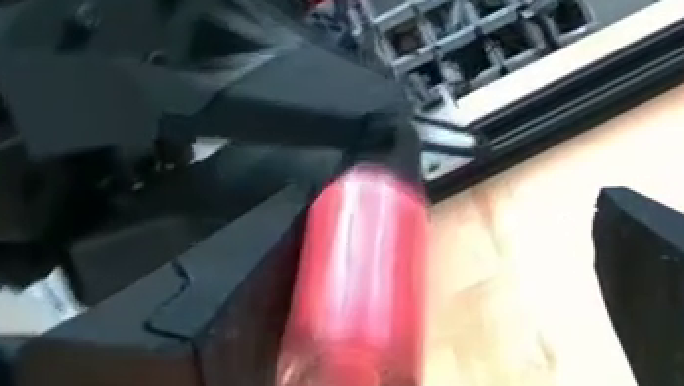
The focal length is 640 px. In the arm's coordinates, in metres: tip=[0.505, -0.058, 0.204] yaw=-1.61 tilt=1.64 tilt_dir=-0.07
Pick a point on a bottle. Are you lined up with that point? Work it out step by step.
Bottle: pixel (352, 345)
Going straight down, the gripper lands at: (451, 207)
Error right in the image ≈ -0.013 m
Error up in the image ≈ -0.037 m
Image right, in the arm's axes = (cos(yaw), sin(yaw)) = (cos(-1.61), sin(-1.61)) = (-0.039, -0.999)
Image up, in the arm's axes = (-sin(yaw), cos(yaw)) = (0.999, -0.039)
Move = error right · image right + error up · image up = -0.013 · (-0.039, -0.999) + (-0.037) · (0.999, -0.039) = (-0.036, 0.014) m
New position = tip + move = (0.505, -0.058) + (-0.036, 0.014) = (0.469, -0.044) m
Length of the move = √((-0.036)² + 0.014²) = 0.039 m
Lined up (within 0.02 m)? 0.039 ≥ 0.02, so no
